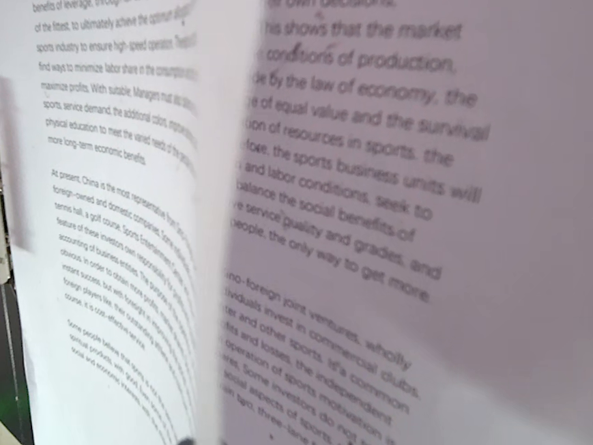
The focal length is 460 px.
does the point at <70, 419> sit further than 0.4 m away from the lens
no
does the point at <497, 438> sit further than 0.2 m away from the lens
no
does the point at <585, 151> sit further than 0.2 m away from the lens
no
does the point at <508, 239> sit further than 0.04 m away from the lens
yes
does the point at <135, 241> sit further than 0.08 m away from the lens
yes
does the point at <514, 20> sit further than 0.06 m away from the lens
yes
